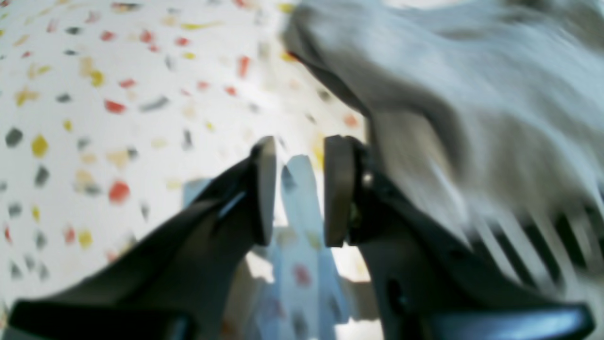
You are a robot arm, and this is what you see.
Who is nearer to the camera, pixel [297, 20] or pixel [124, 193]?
pixel [124, 193]
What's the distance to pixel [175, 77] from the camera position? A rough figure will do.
167 millimeters
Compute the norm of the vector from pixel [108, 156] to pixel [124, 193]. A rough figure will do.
26 millimeters
